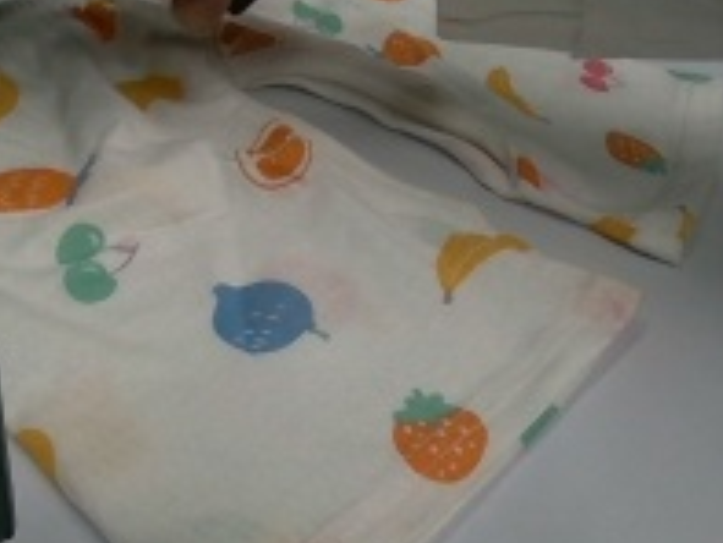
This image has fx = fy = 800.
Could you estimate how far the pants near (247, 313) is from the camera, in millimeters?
215
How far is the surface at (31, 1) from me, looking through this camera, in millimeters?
326
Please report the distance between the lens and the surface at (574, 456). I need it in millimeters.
195
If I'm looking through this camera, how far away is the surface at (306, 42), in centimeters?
33.9
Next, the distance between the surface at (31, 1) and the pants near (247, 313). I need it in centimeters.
19.5
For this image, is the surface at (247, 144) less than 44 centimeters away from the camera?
yes
